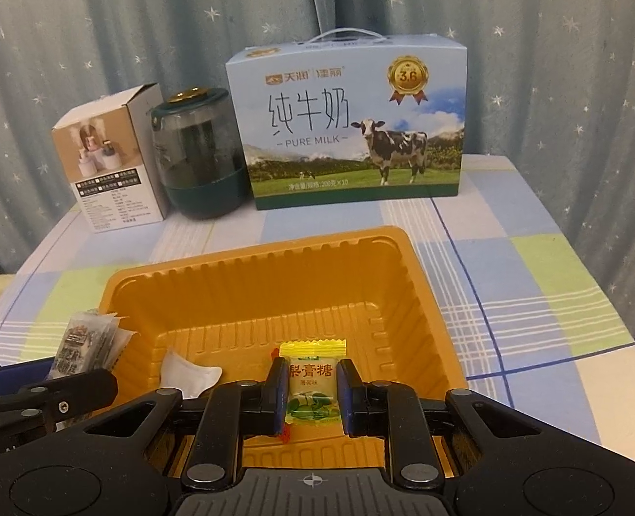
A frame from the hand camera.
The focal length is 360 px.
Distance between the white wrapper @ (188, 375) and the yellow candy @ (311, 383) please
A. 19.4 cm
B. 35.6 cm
A.
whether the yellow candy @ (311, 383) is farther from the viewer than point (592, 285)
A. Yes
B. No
B.
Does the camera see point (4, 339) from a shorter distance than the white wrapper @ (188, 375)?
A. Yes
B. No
B.
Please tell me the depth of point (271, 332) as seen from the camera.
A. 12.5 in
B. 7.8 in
A.
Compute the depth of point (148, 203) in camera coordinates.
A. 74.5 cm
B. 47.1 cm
B.
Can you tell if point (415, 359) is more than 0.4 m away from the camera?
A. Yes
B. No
B.
